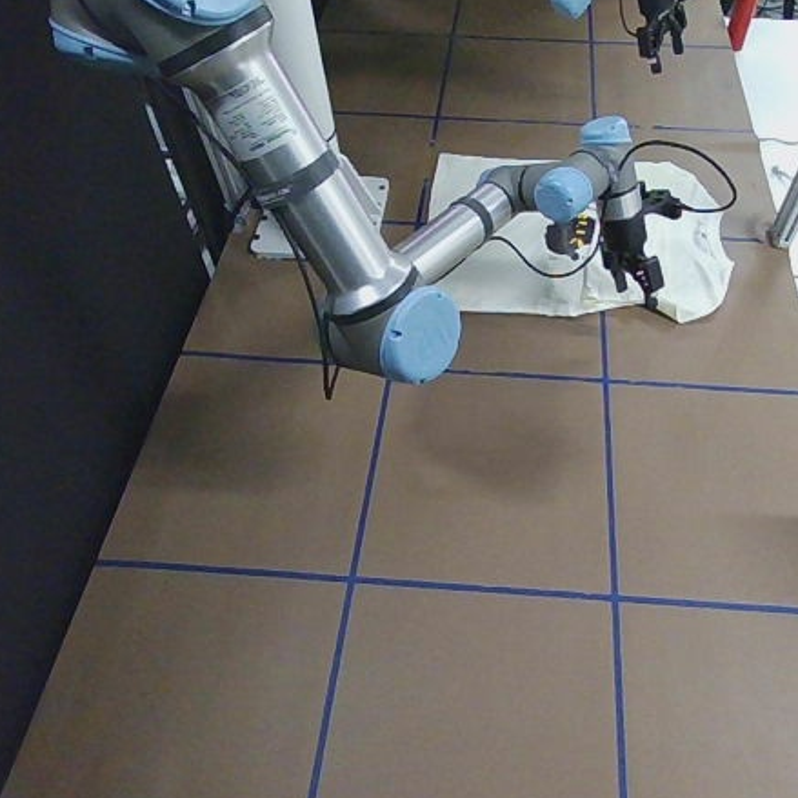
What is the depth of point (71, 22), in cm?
63.1
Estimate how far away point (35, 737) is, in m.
0.90
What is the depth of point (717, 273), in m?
1.39
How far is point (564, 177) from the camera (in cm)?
97.3
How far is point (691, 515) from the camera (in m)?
1.09
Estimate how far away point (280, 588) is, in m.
1.01
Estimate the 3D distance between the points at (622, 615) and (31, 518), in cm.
85.7
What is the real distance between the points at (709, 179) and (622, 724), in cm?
121.0
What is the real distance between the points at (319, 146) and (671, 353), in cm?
81.9
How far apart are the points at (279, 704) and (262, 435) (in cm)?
44.2
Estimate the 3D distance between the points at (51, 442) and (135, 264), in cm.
35.2
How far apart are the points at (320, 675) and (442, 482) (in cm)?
34.2
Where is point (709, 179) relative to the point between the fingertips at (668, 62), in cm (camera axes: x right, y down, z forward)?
13.2, 21.3, 12.3
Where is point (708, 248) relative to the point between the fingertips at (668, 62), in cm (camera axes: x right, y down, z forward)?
8.1, 40.4, -1.6
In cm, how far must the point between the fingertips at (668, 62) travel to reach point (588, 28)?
63.0
